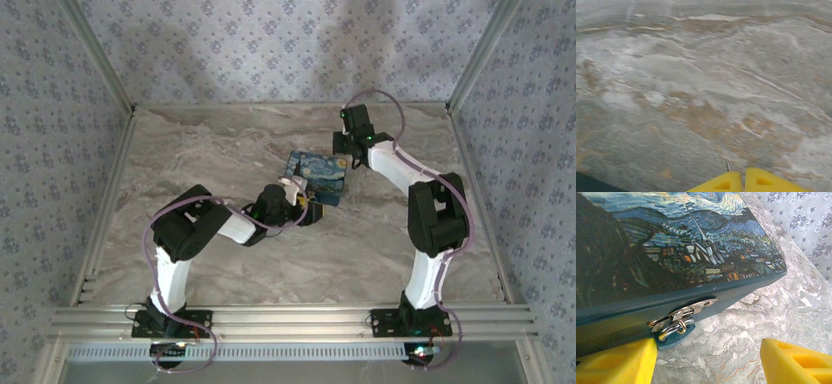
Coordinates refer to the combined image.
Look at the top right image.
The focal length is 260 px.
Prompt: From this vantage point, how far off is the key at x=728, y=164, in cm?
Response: 21.1 cm

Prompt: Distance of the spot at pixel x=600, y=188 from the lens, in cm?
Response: 20.2 cm

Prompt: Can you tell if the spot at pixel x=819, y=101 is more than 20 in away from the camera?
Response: No

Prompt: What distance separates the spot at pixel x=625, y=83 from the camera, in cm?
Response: 24.7 cm

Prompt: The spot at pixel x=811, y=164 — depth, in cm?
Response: 19.8 cm

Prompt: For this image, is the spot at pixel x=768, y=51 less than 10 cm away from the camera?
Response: No

